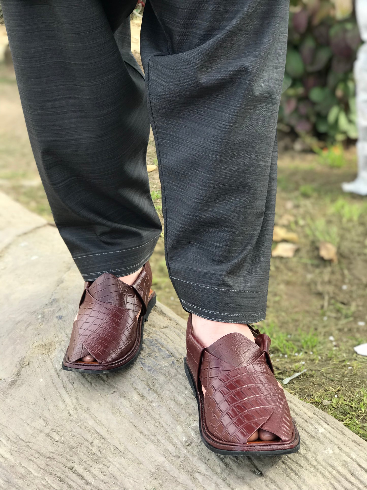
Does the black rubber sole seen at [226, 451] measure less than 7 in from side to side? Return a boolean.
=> True
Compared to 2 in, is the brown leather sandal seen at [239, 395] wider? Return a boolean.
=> True
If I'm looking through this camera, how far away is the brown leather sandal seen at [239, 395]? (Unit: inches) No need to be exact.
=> 33 in.
